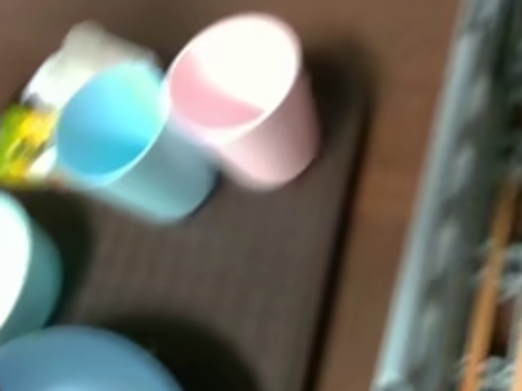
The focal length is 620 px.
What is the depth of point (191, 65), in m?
0.349
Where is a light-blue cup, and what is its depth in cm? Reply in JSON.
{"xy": [142, 184], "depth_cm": 34.7}
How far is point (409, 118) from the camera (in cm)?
38.4
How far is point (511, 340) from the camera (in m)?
0.298
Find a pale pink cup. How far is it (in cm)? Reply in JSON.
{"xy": [239, 89], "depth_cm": 36.9}
